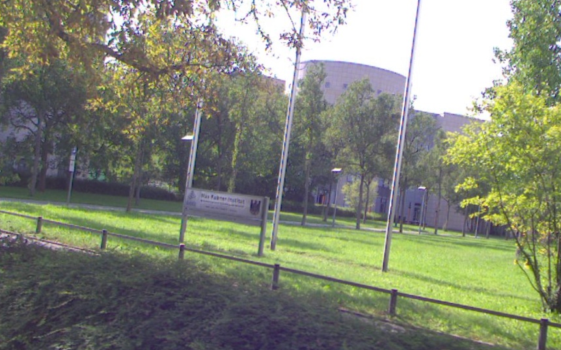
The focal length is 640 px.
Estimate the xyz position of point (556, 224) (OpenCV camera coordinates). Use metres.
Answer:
(4.77, 0.83, 10.82)

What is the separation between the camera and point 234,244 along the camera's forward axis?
16990 mm

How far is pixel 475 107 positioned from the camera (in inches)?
447

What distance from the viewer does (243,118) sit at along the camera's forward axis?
30.3 m

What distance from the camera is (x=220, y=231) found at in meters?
20.8

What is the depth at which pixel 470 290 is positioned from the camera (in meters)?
13.4

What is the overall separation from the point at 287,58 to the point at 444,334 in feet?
20.3

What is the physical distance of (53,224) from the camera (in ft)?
51.9

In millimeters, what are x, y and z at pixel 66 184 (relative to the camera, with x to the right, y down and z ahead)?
(-13439, 633, 41318)

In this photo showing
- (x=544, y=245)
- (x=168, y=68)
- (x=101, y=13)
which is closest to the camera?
(x=101, y=13)

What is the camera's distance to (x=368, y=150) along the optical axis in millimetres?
39918

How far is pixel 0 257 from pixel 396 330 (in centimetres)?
482

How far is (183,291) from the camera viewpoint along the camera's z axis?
533 cm

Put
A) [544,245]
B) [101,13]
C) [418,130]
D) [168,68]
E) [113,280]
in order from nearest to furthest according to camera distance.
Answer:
1. [113,280]
2. [101,13]
3. [544,245]
4. [168,68]
5. [418,130]

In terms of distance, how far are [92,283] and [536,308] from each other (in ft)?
26.4

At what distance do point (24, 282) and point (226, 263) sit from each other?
641 centimetres

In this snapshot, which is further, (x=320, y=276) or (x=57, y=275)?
(x=320, y=276)

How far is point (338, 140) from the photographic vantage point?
39306 millimetres

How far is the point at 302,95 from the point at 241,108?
5.69m

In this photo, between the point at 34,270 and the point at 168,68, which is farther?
the point at 168,68

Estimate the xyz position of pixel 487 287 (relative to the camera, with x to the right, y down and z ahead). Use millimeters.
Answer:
(4808, 2526, 14512)

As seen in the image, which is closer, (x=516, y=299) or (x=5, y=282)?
(x=5, y=282)

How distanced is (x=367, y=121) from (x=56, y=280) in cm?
3559
